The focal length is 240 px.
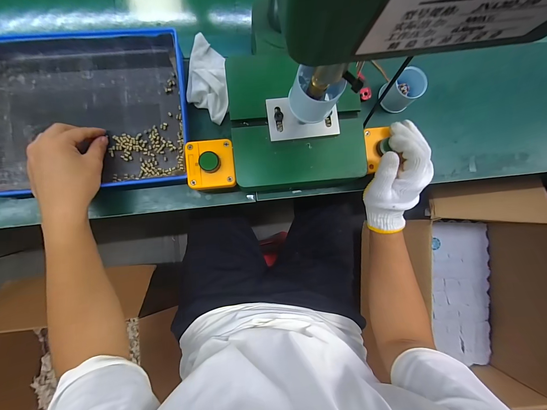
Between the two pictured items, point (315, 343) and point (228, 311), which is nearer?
point (315, 343)

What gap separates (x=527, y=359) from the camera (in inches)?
35.09

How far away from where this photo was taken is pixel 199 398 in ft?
0.986

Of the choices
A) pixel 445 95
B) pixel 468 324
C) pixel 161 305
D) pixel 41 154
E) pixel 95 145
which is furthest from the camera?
pixel 468 324

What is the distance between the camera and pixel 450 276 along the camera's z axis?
1.015 m

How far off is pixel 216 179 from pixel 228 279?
0.272 metres

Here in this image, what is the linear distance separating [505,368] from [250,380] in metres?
1.199

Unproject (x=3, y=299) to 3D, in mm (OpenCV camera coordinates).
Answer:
(-889, 312, 806)

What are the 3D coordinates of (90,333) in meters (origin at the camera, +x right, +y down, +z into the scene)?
(-0.250, 0.175, 0.334)

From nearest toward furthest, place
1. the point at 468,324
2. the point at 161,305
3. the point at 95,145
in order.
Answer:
1. the point at 95,145
2. the point at 161,305
3. the point at 468,324

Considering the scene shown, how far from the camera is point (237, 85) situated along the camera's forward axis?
339 mm

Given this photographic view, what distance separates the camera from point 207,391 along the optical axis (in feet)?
1.029

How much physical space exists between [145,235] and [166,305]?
500mm

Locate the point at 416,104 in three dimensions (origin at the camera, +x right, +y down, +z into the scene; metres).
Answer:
(0.257, -0.180, 0.440)

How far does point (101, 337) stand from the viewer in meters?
0.344

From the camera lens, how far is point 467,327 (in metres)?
1.004

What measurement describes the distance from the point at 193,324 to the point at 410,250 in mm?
685

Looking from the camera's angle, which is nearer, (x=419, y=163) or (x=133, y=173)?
(x=419, y=163)

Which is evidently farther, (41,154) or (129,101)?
(129,101)

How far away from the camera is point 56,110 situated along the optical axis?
39.2cm

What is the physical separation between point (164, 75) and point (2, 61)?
0.253 meters

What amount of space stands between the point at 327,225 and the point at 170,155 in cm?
39.2

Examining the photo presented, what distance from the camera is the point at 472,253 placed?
3.454 ft
